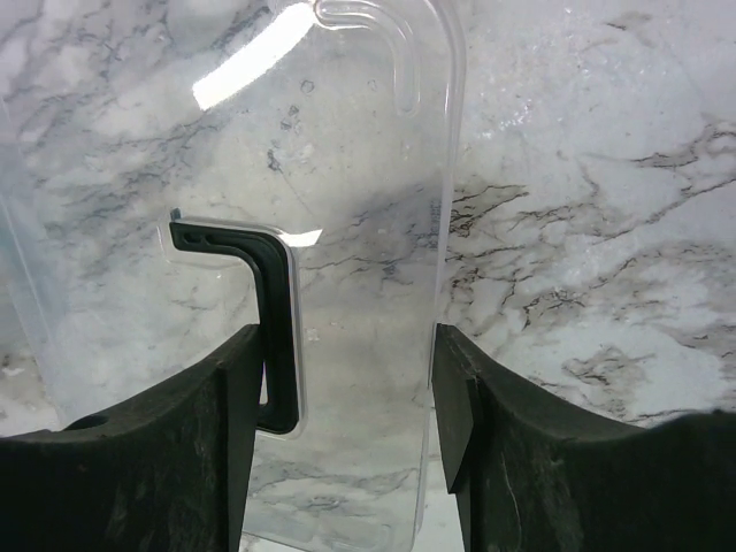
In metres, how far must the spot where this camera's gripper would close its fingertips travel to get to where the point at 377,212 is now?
0.069

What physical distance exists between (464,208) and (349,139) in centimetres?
5.7

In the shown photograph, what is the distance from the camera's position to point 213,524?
0.298ft

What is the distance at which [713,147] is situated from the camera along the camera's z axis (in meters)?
0.163

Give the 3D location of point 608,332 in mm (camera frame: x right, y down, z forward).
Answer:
(101, 23, 190)

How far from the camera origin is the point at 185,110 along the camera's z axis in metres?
0.207

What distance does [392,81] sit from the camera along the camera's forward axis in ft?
0.600

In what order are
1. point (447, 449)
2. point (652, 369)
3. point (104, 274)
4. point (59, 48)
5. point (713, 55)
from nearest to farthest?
1. point (447, 449)
2. point (713, 55)
3. point (652, 369)
4. point (59, 48)
5. point (104, 274)

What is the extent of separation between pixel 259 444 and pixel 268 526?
0.057 meters

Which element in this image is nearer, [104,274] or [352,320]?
[352,320]

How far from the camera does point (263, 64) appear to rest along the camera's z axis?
0.634 feet

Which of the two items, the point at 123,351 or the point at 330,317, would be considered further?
the point at 123,351

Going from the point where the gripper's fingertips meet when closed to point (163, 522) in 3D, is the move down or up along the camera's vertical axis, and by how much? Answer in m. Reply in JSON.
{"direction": "down", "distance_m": 0.020}

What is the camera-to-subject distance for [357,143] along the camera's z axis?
19.3cm

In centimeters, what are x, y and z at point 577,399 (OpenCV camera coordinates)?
(9.3, 5.4, 20.2)

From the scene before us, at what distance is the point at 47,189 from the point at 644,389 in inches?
12.12

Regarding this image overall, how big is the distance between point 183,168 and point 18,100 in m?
0.097

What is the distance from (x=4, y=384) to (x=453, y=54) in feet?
1.082

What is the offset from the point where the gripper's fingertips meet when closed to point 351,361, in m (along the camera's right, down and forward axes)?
(-0.003, 0.023, 0.074)

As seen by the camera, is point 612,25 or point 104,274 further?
point 104,274

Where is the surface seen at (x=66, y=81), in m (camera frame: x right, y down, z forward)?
(-0.148, -0.096, 0.217)

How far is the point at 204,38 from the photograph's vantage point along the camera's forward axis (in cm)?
19.6

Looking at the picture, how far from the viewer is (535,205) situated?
7.21 inches

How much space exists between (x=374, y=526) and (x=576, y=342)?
150 millimetres

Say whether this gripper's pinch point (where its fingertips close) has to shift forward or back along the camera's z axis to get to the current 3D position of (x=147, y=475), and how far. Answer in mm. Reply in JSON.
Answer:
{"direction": "back", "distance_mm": 85}

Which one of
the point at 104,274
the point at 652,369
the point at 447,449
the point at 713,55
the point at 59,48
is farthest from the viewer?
the point at 104,274

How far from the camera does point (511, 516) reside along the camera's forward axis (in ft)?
0.232
